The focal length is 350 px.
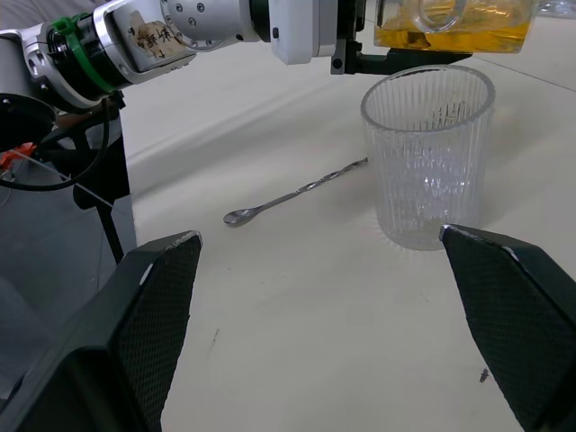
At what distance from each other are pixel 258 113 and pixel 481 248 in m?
0.364

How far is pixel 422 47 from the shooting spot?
0.731 ft

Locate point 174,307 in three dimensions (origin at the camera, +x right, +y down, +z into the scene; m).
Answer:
(-0.027, 0.022, 0.081)

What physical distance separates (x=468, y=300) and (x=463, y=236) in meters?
0.017

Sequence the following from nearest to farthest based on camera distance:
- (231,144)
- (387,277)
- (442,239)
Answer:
(442,239) → (387,277) → (231,144)

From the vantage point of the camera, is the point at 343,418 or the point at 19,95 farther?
the point at 19,95

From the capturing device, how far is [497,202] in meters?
0.244

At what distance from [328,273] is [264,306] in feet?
0.157

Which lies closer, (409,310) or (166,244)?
(166,244)

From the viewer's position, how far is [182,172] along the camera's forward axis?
1.219 feet

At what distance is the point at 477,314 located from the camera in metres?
0.086

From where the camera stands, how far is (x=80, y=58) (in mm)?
260

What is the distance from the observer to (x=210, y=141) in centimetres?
40.0

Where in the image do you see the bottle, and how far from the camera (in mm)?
(455, 22), 200 mm

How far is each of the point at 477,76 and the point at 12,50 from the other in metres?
0.321

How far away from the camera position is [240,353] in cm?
21.4

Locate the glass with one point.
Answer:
(429, 166)

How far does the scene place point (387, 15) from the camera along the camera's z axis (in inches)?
8.18

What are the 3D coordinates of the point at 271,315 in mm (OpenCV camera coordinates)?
(-12, 66, 227)
